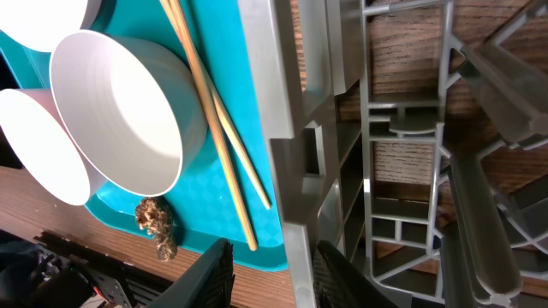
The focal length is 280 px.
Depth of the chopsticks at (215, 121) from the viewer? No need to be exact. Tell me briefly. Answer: 20cm from the camera.
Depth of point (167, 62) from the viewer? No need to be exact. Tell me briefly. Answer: 17cm from the camera.
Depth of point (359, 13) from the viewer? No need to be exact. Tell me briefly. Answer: 11cm from the camera.
